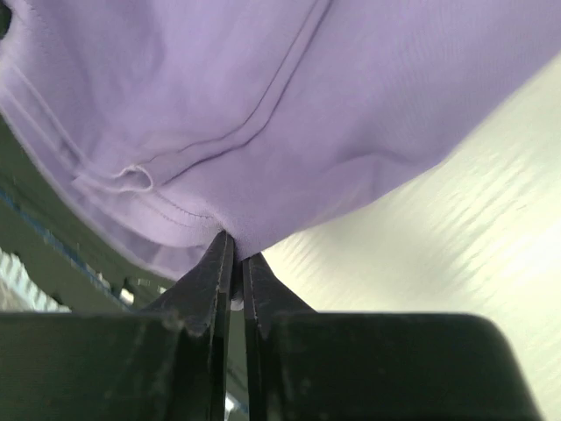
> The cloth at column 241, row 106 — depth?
~179 mm
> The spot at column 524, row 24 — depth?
~150 mm
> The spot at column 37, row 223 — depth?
~260 mm
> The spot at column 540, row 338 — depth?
~177 mm
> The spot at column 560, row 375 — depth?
~178 mm
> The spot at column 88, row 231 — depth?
~247 mm
